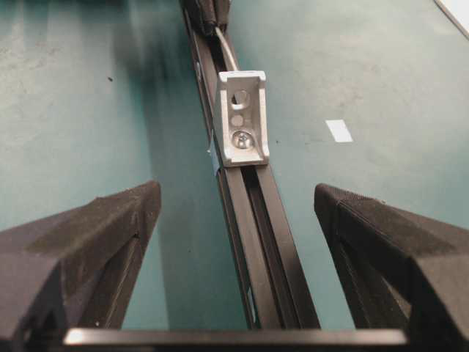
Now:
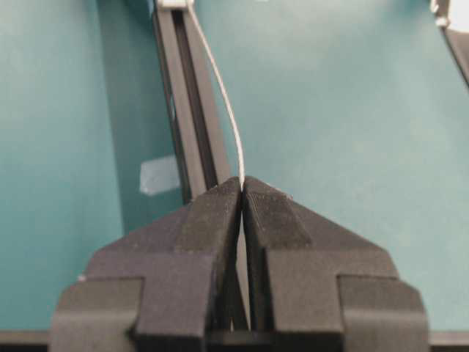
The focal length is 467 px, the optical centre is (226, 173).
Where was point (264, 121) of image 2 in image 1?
hidden
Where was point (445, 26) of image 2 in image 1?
out of view
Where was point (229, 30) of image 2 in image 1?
[310, 182]
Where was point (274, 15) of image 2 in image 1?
[361, 160]
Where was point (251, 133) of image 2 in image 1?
hidden
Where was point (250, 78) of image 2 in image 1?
hidden
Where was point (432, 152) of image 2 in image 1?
out of view
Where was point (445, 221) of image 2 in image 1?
out of view
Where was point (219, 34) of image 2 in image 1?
[298, 188]
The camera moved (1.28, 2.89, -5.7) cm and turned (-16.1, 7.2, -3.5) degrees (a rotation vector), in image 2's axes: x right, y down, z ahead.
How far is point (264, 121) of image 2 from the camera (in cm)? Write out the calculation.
In image 1: hidden, so can't triangulate
Depth by eye ≈ 26.9 cm
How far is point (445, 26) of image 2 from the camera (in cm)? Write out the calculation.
In image 1: out of view, so can't triangulate
Depth by eye ≈ 34.2 cm
